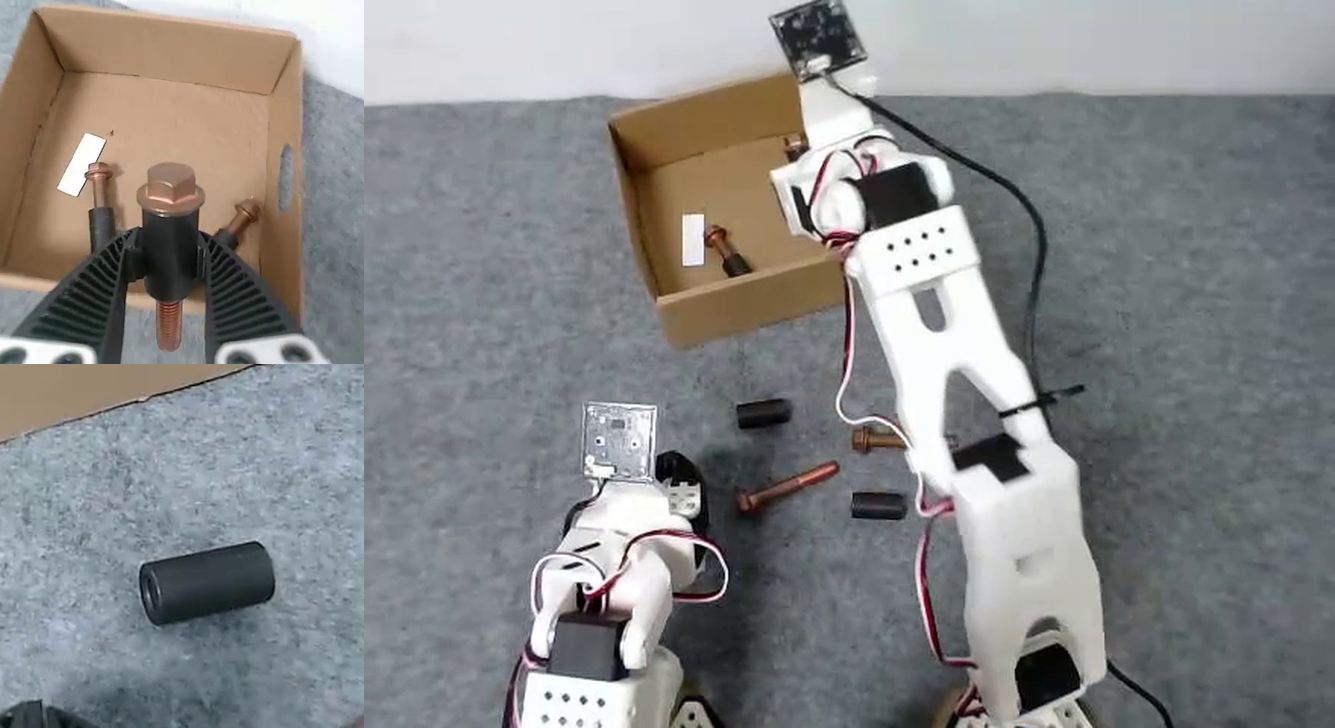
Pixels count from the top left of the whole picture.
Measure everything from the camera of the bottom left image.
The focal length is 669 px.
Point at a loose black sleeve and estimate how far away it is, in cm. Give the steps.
Location: (207, 581)
Edge pixels: (142, 596), (273, 570)
Apparent size = sqrt((273 - 142)^2 + (596 - 570)^2) = 134 px
Physical size ≈ 3.7 cm
Depth = focal length * physical size / apparent size = 669 * 3.7 / 134 = 18.5 cm
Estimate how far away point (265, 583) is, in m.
0.185
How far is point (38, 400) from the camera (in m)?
0.210
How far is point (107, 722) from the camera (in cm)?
18.0
